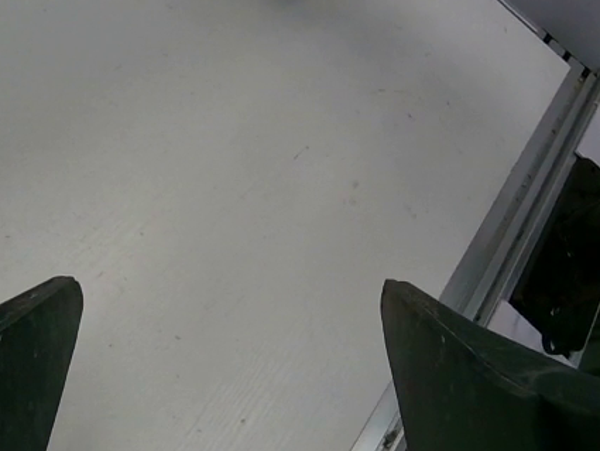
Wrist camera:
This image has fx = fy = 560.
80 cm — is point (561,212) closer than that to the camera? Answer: Yes
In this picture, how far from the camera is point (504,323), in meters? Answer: I'd say 0.452 m.
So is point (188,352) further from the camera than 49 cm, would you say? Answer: No
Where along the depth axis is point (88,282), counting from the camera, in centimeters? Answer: Somewhere near 33.3 cm.
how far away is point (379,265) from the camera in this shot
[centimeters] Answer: It's roughly 42.9 cm from the lens.
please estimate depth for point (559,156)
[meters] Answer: Depth: 0.568 m.
